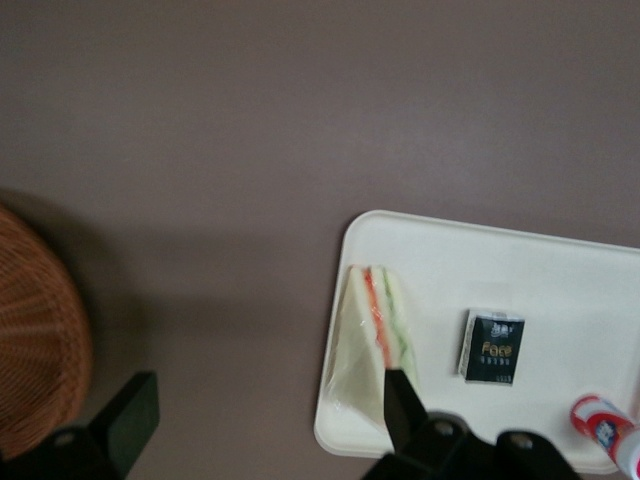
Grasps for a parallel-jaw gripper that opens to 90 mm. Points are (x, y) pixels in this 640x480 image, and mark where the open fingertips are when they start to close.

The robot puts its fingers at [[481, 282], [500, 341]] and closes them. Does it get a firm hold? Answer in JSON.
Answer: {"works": false, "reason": "finger_hits_object"}

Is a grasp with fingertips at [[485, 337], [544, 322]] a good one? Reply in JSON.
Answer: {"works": false, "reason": "finger_hits_object"}

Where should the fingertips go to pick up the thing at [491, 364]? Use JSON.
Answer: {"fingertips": [[457, 323], [517, 306]]}

